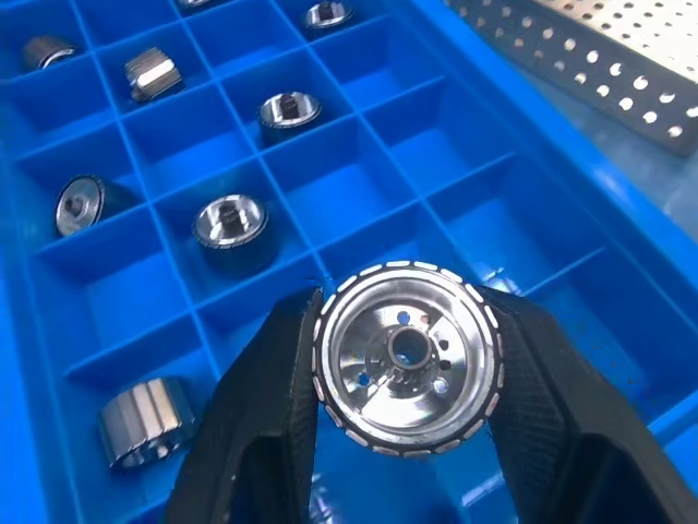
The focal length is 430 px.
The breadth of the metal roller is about 3.6 cm.
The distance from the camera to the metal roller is 8.4 cm.
